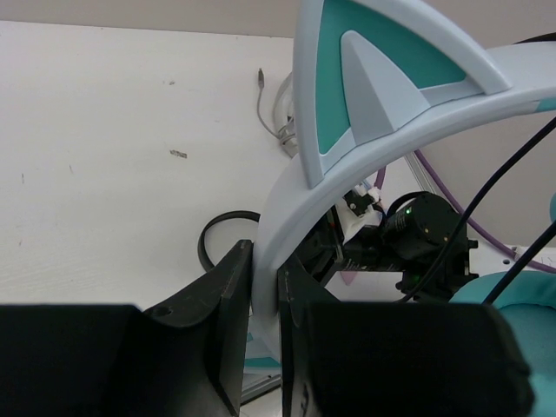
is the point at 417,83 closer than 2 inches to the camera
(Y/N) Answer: N
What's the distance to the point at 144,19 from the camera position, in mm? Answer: approx. 686 millimetres
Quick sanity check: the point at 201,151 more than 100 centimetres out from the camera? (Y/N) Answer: N
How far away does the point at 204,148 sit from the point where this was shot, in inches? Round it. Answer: approx. 25 inches
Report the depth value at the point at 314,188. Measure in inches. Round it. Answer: approx. 4 inches
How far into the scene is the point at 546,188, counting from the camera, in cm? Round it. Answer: approx. 70 centimetres
